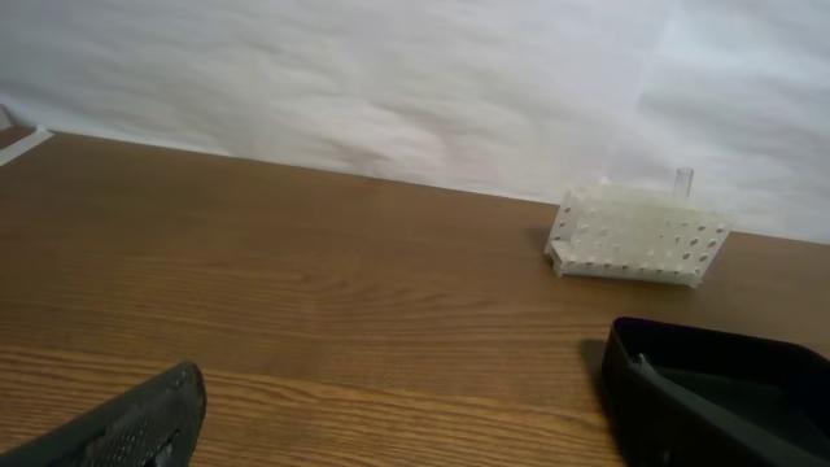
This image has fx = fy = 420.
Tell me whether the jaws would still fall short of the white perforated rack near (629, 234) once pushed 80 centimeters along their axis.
nope
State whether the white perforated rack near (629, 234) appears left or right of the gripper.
right
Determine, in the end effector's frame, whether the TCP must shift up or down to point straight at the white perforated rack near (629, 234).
down
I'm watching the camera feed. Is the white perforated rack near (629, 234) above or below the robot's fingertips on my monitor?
above
